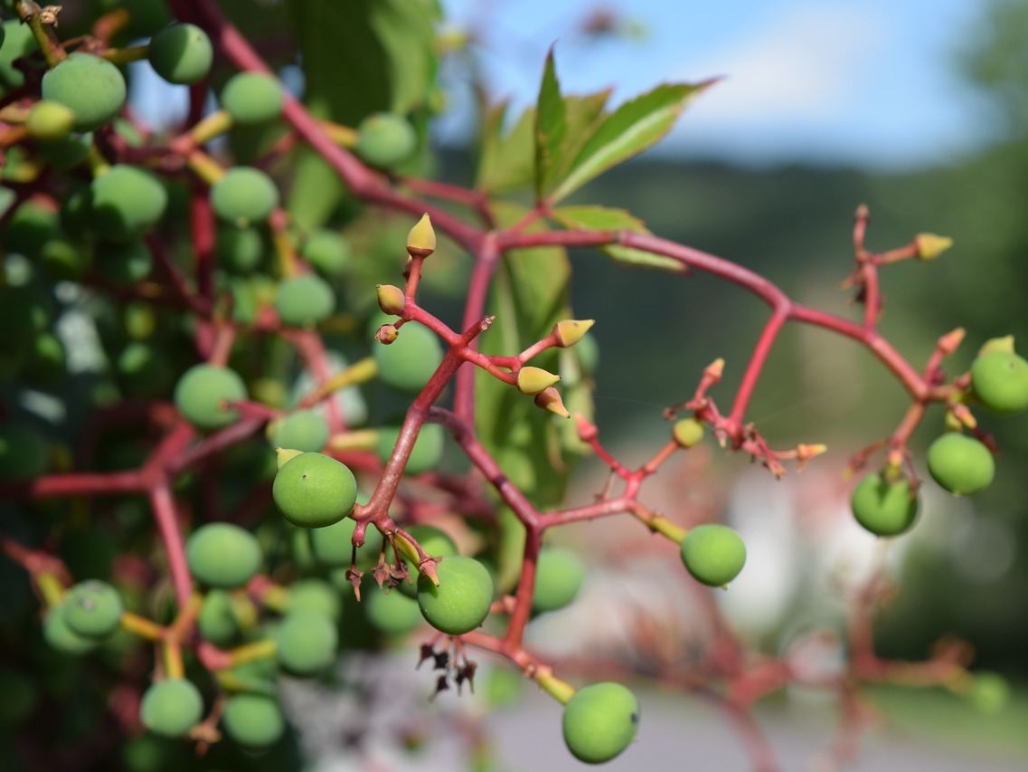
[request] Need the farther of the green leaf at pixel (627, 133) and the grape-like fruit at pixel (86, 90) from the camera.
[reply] Looks like the green leaf.
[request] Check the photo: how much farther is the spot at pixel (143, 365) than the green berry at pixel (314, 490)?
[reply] Approximately 7 centimeters.
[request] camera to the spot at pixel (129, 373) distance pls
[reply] About 20 centimeters from the camera.
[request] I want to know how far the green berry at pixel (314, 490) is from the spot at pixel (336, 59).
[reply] ~9 centimeters
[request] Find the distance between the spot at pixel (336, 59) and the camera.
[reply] 21 centimeters.
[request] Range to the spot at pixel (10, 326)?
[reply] About 19 centimeters.
